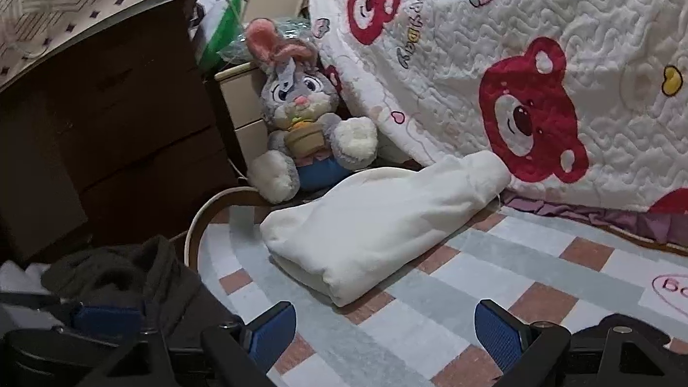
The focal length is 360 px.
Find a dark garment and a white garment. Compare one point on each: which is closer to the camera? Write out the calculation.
Dark garment: pixel (127, 277), depth ≈ 39.0 cm
White garment: pixel (384, 219), depth ≈ 56.0 cm
Comparison: 39.0 < 56.0
Closer to the camera: dark garment
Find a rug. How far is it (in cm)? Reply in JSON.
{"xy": [414, 326], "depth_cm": 44.0}
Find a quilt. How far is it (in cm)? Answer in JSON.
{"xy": [608, 34], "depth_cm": 38.3}
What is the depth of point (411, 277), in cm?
52.8
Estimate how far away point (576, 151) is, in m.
0.516
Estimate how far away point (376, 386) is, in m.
0.369
